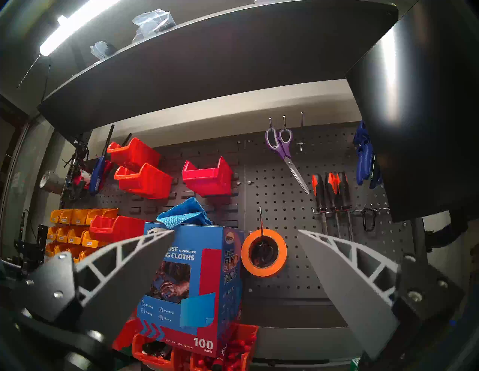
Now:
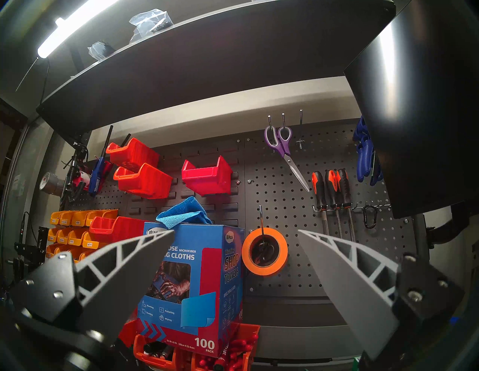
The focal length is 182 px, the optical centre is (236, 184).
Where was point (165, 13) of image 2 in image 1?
[168, 13]
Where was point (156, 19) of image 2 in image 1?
[158, 19]
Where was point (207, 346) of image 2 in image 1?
[205, 346]
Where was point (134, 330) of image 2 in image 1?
[133, 330]
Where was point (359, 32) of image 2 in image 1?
[361, 36]
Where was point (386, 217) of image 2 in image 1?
[385, 221]
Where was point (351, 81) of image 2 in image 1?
[352, 84]
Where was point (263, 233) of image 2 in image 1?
[262, 235]
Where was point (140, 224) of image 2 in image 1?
[140, 224]
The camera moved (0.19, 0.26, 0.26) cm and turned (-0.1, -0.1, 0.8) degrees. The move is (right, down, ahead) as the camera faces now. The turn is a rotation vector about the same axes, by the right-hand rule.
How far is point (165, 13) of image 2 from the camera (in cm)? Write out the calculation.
Same point in image 1: (168, 13)
Lens distortion: too large to triangulate
Estimated depth ≈ 41.0 cm
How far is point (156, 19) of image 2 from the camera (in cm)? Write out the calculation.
Same point in image 1: (158, 19)
Lens distortion: too large to triangulate
Estimated depth ≈ 43.5 cm
